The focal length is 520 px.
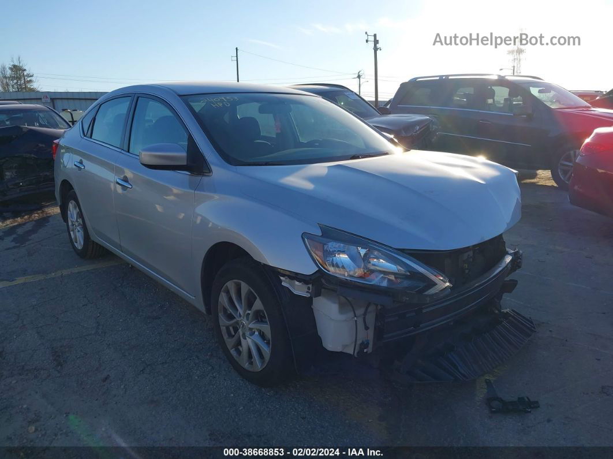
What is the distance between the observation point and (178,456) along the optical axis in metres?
2.54

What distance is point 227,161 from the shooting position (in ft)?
10.5

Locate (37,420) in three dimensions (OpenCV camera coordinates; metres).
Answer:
(-1.46, 1.03, 2.84)

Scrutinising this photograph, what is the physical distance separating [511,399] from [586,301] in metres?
1.64

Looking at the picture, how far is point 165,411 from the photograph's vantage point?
290 centimetres

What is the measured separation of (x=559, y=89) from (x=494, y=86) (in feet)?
3.81

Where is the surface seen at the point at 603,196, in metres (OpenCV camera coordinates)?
(3.03, -0.34, 5.35)

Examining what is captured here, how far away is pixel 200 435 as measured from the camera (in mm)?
2688

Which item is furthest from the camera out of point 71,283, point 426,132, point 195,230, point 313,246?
point 426,132

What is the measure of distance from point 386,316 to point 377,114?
7499 mm

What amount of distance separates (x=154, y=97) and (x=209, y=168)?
3.63 feet

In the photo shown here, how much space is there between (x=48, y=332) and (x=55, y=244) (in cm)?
258

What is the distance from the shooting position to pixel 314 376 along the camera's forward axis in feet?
10.0

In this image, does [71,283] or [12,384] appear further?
[71,283]

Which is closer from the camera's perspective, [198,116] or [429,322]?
[429,322]

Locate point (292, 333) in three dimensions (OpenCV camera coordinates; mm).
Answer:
(-69, 529, 2666)

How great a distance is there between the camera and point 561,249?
5414 mm

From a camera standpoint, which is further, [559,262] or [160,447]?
[559,262]

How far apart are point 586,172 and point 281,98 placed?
3.46 m

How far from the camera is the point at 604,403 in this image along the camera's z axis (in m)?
2.84

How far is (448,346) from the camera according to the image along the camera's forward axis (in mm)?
2893

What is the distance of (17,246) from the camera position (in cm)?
618

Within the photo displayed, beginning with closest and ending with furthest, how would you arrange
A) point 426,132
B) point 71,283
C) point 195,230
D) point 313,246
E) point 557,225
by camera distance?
point 313,246
point 195,230
point 71,283
point 557,225
point 426,132
